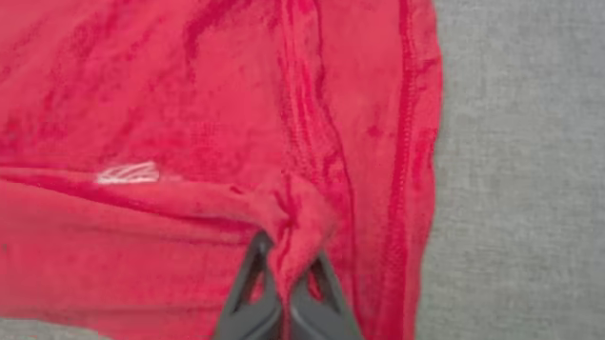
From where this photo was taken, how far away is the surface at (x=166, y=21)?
~22.2 centimeters
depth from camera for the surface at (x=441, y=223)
~16.7 centimeters
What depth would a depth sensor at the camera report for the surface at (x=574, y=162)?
~17.4 centimeters
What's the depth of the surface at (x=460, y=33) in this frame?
~21.2 centimeters
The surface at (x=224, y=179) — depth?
~18.3 centimeters
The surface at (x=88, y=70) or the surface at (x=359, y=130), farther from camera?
the surface at (x=88, y=70)
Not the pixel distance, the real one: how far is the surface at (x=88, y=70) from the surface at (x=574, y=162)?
~20.9 centimeters
